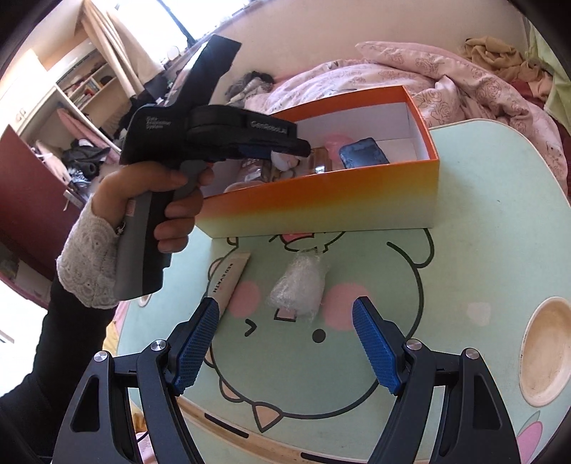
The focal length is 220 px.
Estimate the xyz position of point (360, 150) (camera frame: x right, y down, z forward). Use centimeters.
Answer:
(6.9, -8.5, 18.1)

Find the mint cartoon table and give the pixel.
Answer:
(463, 250)

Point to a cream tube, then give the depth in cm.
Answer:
(227, 275), 20.7 cm

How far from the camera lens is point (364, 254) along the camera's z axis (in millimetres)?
162

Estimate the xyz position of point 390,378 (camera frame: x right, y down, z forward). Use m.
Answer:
(0.039, 0.051, 0.063)

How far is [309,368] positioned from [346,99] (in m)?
0.25

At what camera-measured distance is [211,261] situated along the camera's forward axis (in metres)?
0.24

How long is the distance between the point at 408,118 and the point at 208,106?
0.640ft

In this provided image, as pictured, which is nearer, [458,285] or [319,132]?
[458,285]

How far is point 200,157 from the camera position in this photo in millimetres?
131

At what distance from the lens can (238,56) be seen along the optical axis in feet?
3.45

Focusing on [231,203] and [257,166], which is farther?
[257,166]

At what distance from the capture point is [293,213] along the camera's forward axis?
0.561ft

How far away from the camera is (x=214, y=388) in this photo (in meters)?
0.15

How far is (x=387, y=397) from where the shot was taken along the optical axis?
101 millimetres

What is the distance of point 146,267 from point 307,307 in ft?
0.39

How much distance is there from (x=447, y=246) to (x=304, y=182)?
11.6 cm

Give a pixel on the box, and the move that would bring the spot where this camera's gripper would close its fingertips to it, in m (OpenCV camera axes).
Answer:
(322, 200), offset (0.024, -0.065, 0.019)

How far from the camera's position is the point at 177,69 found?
1260 millimetres

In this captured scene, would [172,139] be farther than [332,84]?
No
